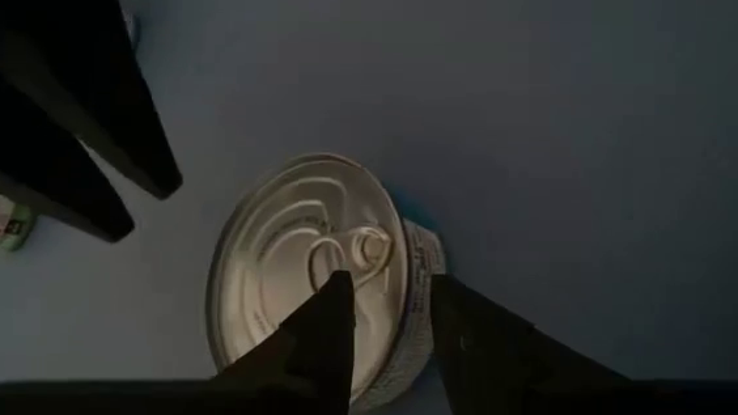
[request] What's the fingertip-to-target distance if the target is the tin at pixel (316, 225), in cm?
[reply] 4 cm.
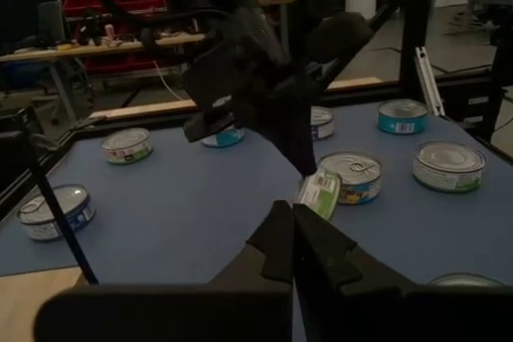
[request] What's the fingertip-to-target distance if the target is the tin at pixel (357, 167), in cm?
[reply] 34 cm.
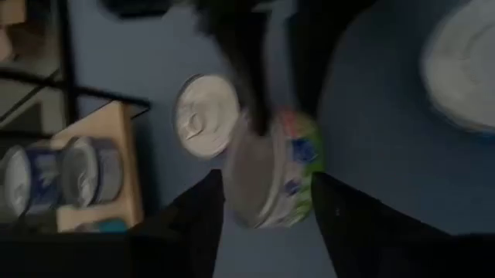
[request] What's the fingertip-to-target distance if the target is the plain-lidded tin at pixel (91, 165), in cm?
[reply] 24 cm.
